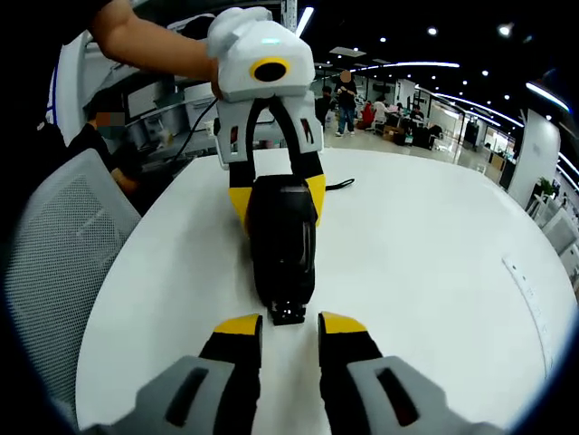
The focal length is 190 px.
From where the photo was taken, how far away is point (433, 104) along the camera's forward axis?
3.419m

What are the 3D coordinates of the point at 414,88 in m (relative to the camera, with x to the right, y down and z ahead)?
(3.428, -3.786, 3.526)

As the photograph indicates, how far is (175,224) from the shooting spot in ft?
0.749

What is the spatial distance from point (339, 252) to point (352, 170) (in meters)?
0.228

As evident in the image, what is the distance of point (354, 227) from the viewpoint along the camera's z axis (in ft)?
0.739

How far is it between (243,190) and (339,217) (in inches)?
5.21

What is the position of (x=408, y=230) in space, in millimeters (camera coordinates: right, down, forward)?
(153, 9, 221)

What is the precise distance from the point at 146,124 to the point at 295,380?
1.546 meters

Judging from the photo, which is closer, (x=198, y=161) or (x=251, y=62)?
(x=251, y=62)

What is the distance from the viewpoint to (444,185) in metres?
0.351

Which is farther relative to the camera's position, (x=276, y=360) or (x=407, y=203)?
(x=407, y=203)

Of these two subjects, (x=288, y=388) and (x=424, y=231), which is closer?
(x=288, y=388)

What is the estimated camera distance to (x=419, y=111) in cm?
344.5

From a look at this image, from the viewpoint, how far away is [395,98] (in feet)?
13.238

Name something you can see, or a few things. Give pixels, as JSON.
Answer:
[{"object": "grey mesh chair", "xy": [64, 263]}]

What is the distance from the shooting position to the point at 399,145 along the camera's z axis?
3440 mm

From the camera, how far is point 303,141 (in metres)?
0.161

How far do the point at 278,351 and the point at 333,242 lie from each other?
0.127 metres
